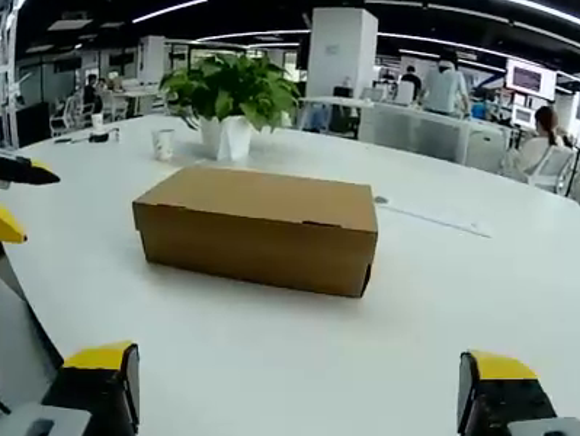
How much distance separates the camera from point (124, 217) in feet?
1.643

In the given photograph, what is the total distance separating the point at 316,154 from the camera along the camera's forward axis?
95.3 centimetres

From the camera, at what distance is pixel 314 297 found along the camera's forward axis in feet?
1.151

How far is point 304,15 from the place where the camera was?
16.757 feet

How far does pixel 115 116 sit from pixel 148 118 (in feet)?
12.440

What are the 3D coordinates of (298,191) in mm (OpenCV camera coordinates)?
(11, -35, 401)

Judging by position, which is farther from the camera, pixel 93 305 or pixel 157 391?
pixel 93 305

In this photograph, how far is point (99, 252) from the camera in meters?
0.396

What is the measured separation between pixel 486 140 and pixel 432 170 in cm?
232.1

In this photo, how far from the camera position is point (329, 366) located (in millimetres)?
259

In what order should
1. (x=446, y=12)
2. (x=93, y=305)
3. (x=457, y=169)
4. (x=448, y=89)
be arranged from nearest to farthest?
(x=93, y=305), (x=457, y=169), (x=448, y=89), (x=446, y=12)

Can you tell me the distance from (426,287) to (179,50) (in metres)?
6.928

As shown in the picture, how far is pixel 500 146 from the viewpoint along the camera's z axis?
99.41 inches

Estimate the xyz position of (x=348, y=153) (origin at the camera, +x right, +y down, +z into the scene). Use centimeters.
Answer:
(19.6, -21.8, 101.0)

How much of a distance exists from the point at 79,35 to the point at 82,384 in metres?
7.544

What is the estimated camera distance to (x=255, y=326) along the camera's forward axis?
0.303 meters

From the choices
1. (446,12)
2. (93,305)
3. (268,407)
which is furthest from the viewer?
(446,12)

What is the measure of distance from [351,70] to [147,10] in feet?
13.910

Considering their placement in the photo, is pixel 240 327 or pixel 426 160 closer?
pixel 240 327

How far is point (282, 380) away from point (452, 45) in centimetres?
686.7

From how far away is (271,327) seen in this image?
30.2 centimetres

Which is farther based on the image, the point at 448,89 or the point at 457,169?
the point at 448,89

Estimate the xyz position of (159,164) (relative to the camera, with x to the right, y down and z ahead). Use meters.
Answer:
(-0.365, -0.146, 0.793)
